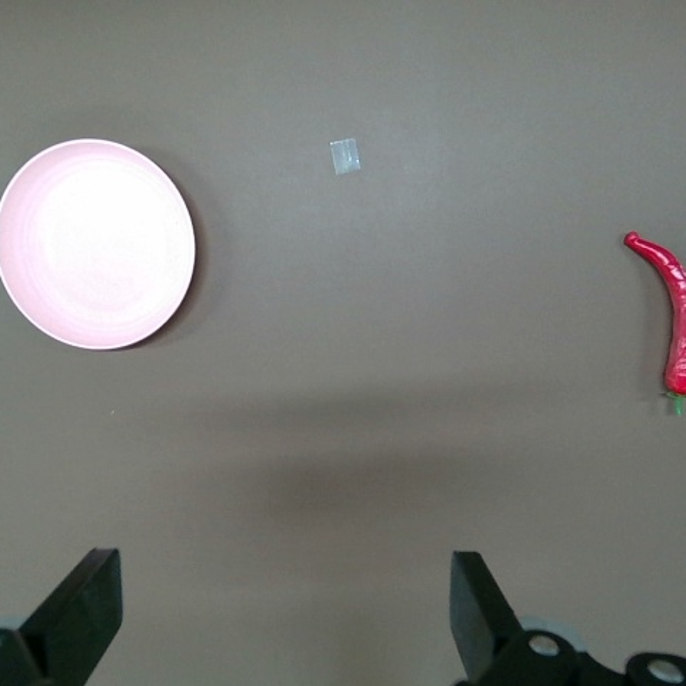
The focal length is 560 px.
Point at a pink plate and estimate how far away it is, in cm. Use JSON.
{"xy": [92, 222], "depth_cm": 54.7}
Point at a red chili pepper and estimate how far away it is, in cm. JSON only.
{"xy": [685, 359], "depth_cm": 51.4}
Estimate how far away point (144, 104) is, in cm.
53.3
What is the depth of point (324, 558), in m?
0.586
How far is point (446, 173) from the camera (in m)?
0.524
